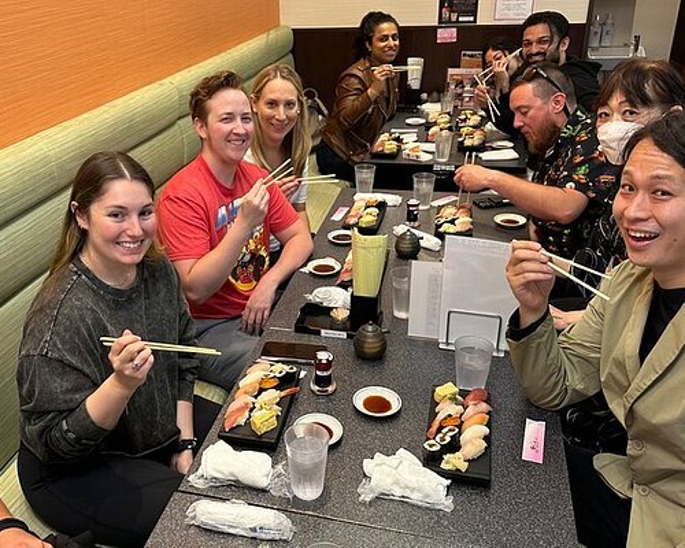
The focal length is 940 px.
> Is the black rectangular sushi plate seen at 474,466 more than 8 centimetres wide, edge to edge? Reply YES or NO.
YES
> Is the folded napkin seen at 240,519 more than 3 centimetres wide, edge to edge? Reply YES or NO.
YES
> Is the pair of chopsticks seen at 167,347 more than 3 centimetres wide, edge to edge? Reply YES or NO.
NO
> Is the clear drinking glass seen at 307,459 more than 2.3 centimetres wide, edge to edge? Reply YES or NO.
YES
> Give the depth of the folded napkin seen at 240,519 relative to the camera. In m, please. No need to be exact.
1.37 metres
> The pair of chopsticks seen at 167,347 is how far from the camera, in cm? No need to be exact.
161 centimetres
